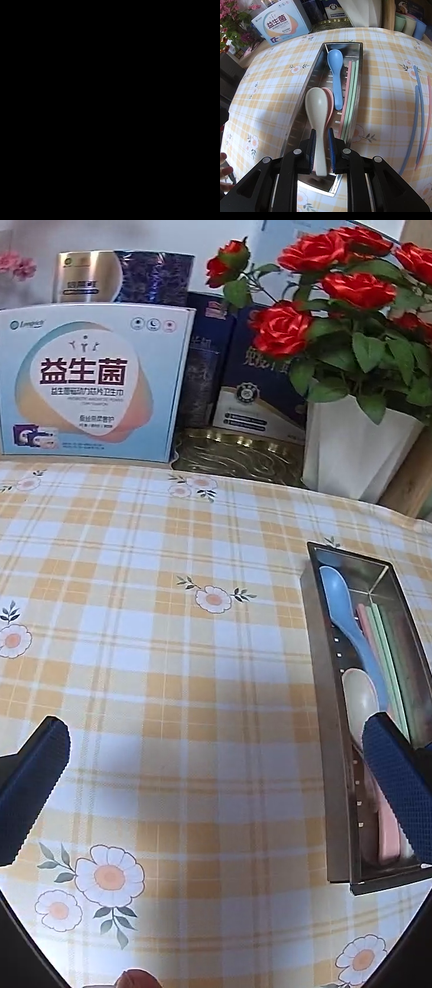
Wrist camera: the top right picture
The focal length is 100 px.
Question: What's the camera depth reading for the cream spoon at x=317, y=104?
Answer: 16.5 centimetres

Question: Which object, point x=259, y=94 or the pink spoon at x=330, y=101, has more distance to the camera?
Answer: point x=259, y=94

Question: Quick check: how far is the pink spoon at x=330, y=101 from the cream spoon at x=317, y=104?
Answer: 2.3 centimetres

